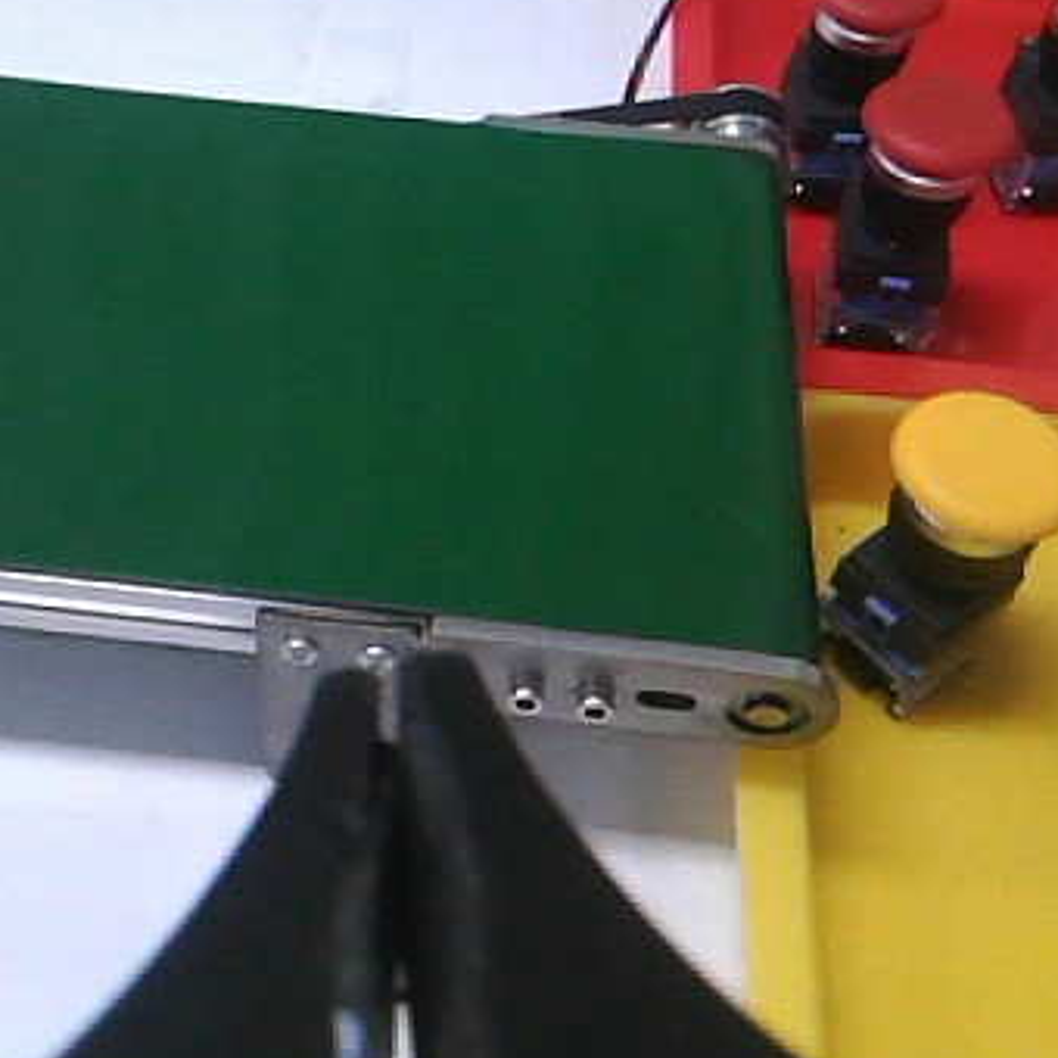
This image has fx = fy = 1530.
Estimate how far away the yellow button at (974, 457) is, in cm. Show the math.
Physical span ≈ 3.5 cm
Edges: (921, 405), (1047, 530)
Apparent span = √((1047 - 921)² + (530 - 405)²) = 177 px
Depth = focal length × physical span / apparent span = 1530 × 3.5 / 177 = 30.3 cm
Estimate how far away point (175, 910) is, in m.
0.331
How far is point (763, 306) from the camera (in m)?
0.354
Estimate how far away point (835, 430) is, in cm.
39.0
